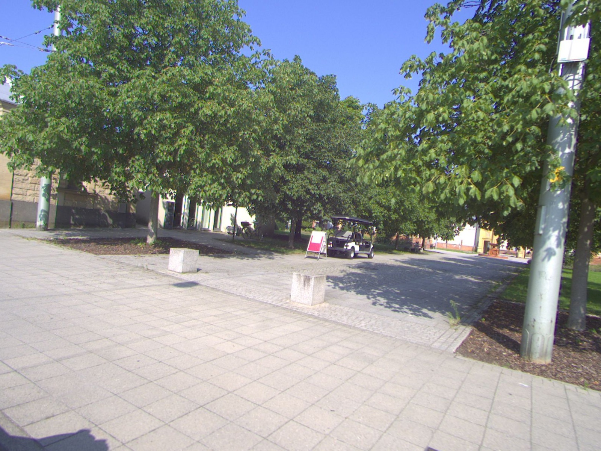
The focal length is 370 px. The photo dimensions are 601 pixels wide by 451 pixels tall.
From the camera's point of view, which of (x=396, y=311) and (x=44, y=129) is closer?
(x=396, y=311)

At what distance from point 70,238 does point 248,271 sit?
7844 millimetres

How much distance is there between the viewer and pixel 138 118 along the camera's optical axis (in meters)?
9.35

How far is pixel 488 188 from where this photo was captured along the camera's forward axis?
545cm

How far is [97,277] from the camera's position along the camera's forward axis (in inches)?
291

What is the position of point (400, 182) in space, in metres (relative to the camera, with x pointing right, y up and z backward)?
(1.78, 0.72, -6.51)

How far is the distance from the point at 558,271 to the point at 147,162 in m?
9.56

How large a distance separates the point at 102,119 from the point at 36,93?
1481 millimetres

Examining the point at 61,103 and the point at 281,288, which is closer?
the point at 281,288

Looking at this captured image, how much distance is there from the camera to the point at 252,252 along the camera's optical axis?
15769 millimetres

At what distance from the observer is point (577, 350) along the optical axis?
527cm

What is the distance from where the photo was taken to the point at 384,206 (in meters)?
23.6

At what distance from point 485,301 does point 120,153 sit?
10.4 m

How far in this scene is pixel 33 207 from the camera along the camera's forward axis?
590 inches

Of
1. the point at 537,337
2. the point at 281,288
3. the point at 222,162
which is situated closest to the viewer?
the point at 537,337

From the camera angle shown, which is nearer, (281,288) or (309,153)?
(281,288)

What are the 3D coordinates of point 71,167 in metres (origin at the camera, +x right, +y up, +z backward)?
(-6.28, 1.53, -10.52)

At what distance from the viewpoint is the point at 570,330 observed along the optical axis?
19.7 ft

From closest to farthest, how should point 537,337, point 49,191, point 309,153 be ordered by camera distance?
point 537,337 < point 49,191 < point 309,153

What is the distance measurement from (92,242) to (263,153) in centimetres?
678

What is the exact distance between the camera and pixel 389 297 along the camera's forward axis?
8.10 meters

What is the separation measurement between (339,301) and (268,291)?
4.72ft

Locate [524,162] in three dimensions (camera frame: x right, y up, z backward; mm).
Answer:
(2937, 793, -4748)
